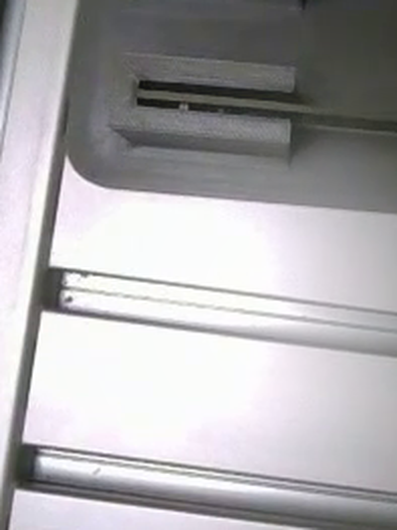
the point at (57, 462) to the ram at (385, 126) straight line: 4.1 inches
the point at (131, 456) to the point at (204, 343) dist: 1.2 inches
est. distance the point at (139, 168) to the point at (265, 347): 1.9 inches
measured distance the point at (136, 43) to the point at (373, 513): 4.6 inches
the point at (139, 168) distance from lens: 6.9 inches
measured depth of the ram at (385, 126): 6.5 inches
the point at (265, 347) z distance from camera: 7.0 inches
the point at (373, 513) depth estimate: 7.0 inches
